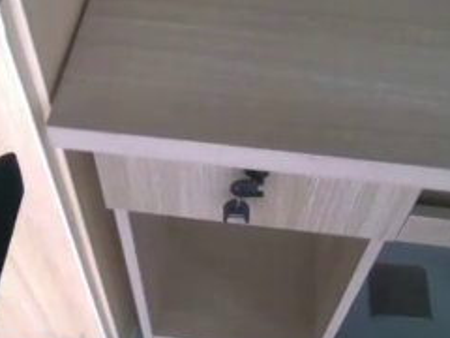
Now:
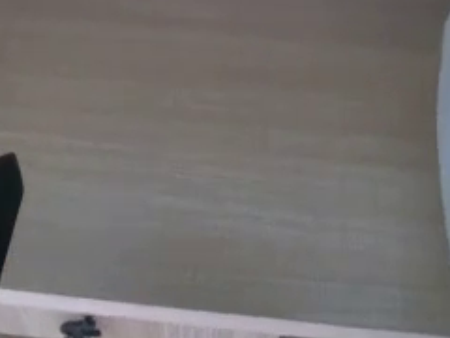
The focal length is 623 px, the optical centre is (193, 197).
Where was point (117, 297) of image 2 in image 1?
[292, 149]
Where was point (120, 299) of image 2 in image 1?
[295, 151]
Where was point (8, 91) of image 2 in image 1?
out of view
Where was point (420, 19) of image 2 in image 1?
out of view
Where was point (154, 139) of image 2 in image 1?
[304, 32]
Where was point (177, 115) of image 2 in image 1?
[321, 14]
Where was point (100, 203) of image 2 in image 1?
[265, 79]
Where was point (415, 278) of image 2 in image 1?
out of view
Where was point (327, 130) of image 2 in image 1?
out of view
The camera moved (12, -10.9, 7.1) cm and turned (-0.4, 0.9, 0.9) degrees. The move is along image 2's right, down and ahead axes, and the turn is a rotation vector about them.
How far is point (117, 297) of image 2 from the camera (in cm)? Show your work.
In image 1: (292, 149)
Lens distortion: small
With the camera's turn undone = (292, 149) rotated by (0.4, -0.9, -0.9) degrees = (281, 143)
Parallax in x = 281 - 117 = 164 px
Pixels from centre = 281 - 193 = 88 px
Depth = (focal length * move right - pixels from centre * move ahead) / parallax = (623 * 12 - 88 * 7.1) / 164 = (7476 - 624.8) / 164 = 6851.2 / 164 = 41.8 cm
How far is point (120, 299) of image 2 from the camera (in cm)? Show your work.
In image 1: (295, 151)
Lens distortion: small
With the camera's turn undone = (295, 151) rotated by (0.4, -0.9, -0.9) degrees = (284, 145)
Parallax in x = 284 - 120 = 164 px
Pixels from centre = 284 - 193 = 91 px
Depth = (focal length * move right - pixels from centre * move ahead) / parallax = (623 * 12 - 91 * 7.1) / 164 = (7476 - 646.1) / 164 = 6829.9 / 164 = 41.6 cm
